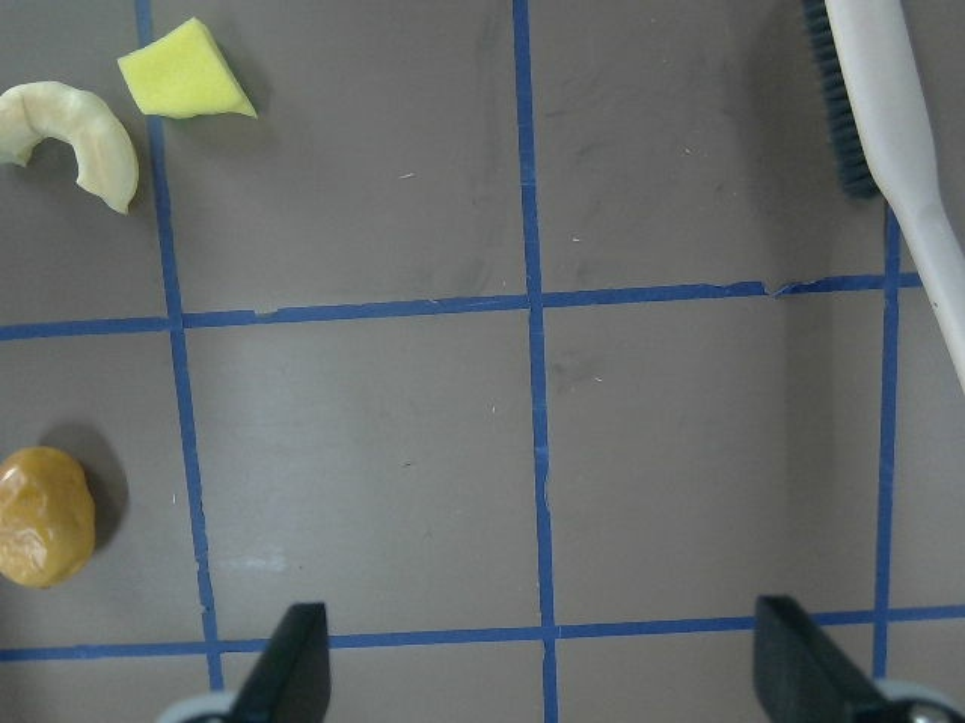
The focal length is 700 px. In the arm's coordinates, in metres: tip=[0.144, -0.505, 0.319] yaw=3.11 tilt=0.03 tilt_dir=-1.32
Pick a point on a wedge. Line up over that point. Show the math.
Wedge: at (186, 89)
Going straight down, the gripper lands at: (511, 412)
Error right in the picture: about -0.199 m
Error up in the picture: about 0.214 m
Picture right, in the arm's axes = (cos(yaw), sin(yaw)) = (cos(3.11), sin(3.11)) = (-1.000, 0.032)
Picture up, in the arm's axes = (-sin(yaw), cos(yaw)) = (-0.032, -1.000)
Move = error right * picture right + error up * picture up = -0.199 * (-1.000, 0.032) + 0.214 * (-0.032, -1.000) = (0.192, -0.220) m
Goal = tip + move = (0.144, -0.505) + (0.192, -0.220) = (0.336, -0.725) m
Length of the move = sqrt(0.192^2 + (-0.220)^2) = 0.292 m
Lined up already (within 0.02 m)? 0.292 >= 0.02, so no
